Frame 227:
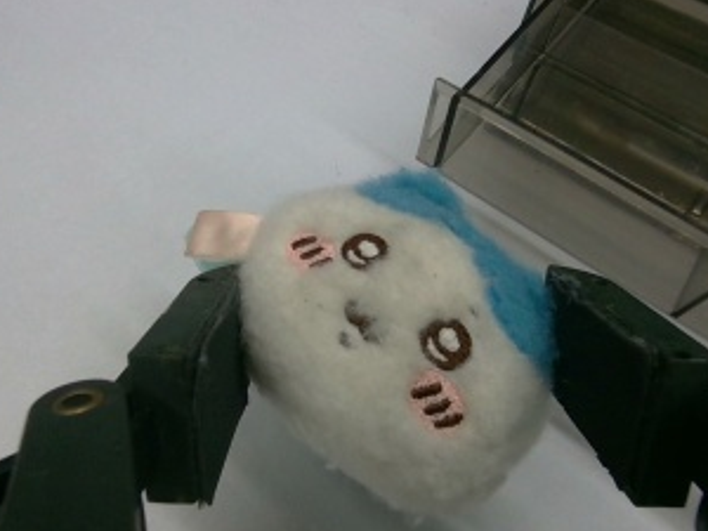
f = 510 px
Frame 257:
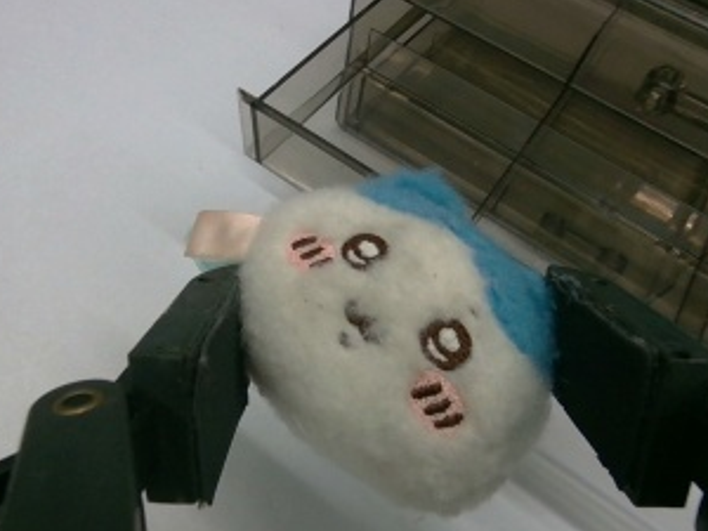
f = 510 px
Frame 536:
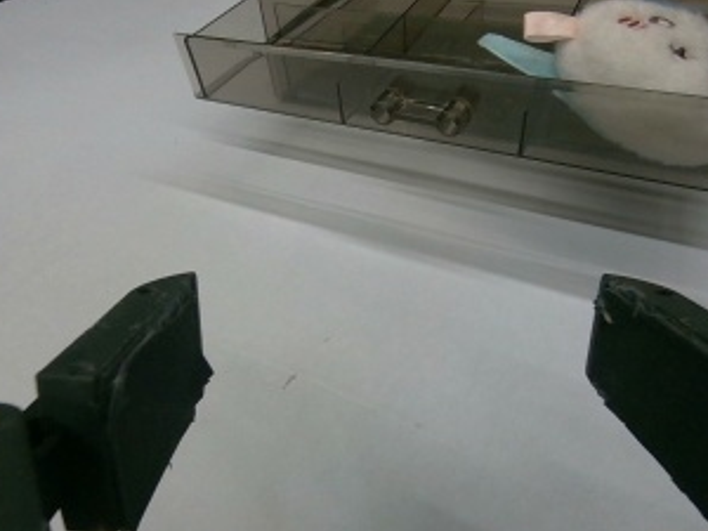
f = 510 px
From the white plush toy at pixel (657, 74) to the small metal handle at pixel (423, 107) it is 7.2cm.
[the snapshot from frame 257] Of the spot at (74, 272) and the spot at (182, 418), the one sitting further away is the spot at (74, 272).
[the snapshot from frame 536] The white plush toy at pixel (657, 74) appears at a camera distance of 15.2cm.
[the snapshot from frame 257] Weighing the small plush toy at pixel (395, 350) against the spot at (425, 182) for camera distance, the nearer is the small plush toy at pixel (395, 350).
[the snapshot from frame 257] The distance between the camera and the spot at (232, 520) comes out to 15.0cm.
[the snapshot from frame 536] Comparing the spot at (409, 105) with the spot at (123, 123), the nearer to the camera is the spot at (409, 105).
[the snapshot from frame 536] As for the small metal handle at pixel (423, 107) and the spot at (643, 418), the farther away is the small metal handle at pixel (423, 107).
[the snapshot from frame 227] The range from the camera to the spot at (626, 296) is 7.9cm.
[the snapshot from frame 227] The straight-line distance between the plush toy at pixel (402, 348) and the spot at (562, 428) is 10.1cm.
